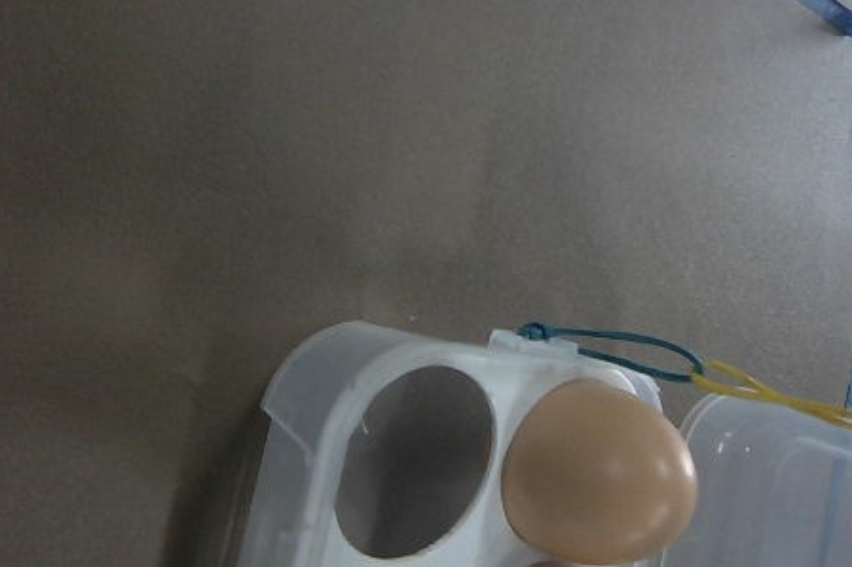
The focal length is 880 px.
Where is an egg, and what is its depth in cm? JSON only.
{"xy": [598, 471], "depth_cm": 20.4}
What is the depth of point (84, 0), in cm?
16.7
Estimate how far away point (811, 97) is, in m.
0.345
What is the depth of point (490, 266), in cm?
24.0
